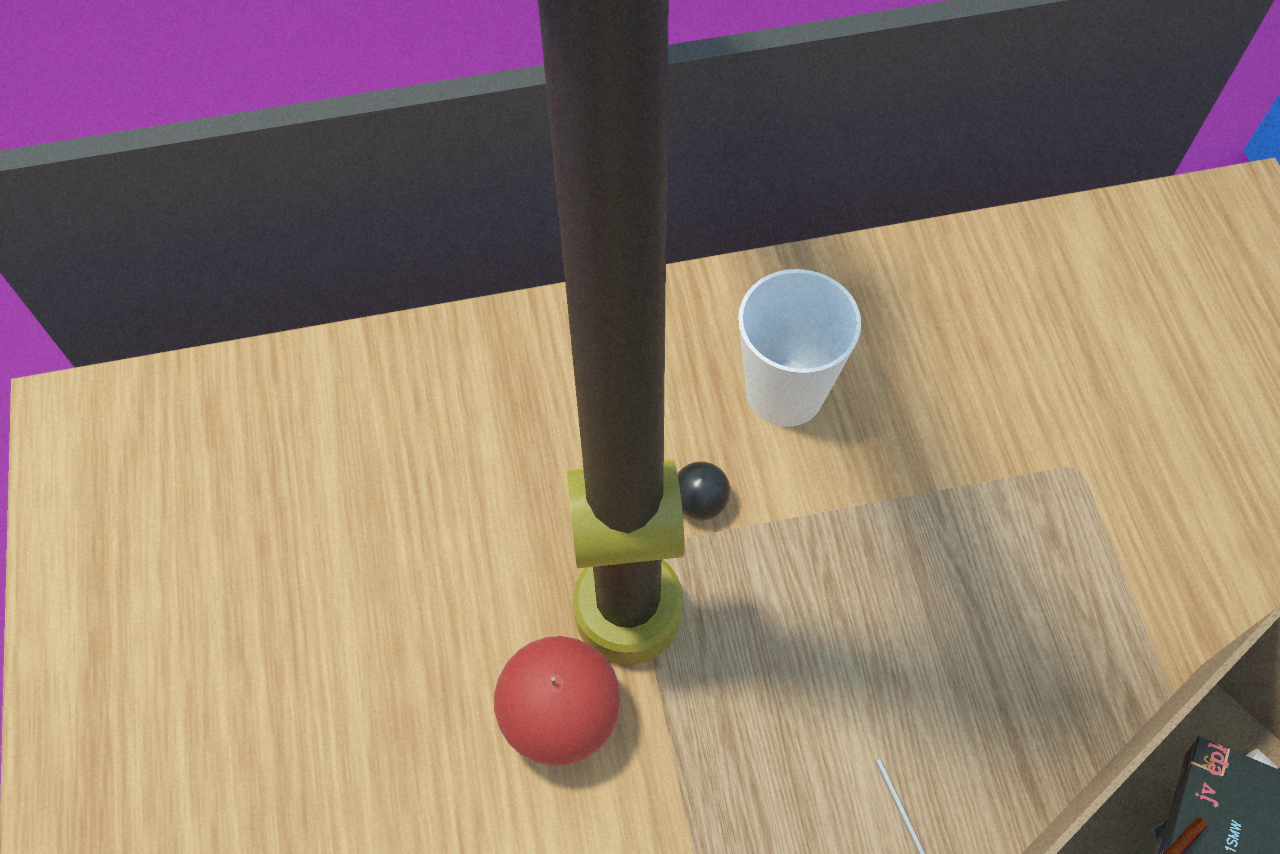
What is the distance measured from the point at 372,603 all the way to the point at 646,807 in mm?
241

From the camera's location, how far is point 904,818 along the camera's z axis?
0.826 meters

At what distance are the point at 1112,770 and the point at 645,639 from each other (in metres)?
0.304

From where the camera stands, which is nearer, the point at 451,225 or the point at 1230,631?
the point at 1230,631

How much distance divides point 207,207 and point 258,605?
1.098 feet

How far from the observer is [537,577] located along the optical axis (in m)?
0.909

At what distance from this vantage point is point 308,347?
3.281 feet

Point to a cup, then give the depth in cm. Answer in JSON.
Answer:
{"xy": [795, 337], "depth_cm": 96.6}

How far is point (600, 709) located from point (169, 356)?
462 millimetres

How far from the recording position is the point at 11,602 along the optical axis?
90.2 centimetres

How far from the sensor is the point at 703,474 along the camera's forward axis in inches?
35.44

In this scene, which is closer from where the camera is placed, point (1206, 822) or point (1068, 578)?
point (1206, 822)

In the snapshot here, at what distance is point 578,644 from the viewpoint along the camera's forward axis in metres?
0.821

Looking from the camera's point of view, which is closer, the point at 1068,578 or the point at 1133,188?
the point at 1068,578

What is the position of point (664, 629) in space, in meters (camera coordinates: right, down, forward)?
(0.017, 0.137, 0.854)

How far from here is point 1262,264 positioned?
1.035 m

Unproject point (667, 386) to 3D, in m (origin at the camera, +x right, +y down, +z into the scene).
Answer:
(0.021, -0.032, 0.983)

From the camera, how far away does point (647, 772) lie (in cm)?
84.5
